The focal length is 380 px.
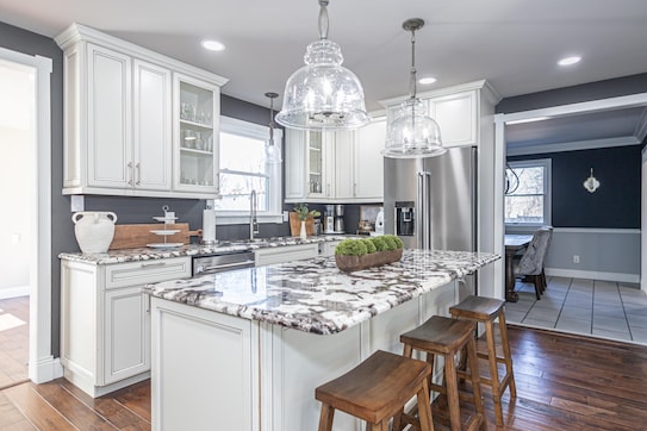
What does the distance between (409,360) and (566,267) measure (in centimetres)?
676

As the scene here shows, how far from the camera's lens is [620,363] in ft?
9.47

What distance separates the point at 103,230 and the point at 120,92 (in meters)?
1.00

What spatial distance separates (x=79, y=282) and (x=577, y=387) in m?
3.45

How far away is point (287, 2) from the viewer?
2314mm

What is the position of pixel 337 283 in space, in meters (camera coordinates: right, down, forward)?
(0.06, 0.29, 1.58)

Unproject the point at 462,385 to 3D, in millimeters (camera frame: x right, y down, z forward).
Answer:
(953, 1159, 2524)

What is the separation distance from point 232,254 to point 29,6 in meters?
2.03

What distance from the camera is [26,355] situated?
10.4ft

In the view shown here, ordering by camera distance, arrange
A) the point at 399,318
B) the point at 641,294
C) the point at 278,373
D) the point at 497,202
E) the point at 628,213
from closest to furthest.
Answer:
1. the point at 278,373
2. the point at 399,318
3. the point at 497,202
4. the point at 641,294
5. the point at 628,213

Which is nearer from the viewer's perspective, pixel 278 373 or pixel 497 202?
pixel 278 373

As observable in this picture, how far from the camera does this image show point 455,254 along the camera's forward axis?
102 inches

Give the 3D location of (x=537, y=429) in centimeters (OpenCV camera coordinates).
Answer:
(118, 118, 202)

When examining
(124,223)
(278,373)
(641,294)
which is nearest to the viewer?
(278,373)

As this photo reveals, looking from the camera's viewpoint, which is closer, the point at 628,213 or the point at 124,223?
the point at 124,223

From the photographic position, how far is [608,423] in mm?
2055

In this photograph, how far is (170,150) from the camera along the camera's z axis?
3.11 metres

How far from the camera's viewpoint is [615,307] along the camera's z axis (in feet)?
15.0

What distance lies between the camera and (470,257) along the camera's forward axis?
2380 mm

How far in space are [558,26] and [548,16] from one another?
205mm

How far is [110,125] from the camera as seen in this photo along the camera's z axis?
275cm

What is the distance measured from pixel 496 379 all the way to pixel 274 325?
1459mm

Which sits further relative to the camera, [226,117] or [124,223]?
[226,117]
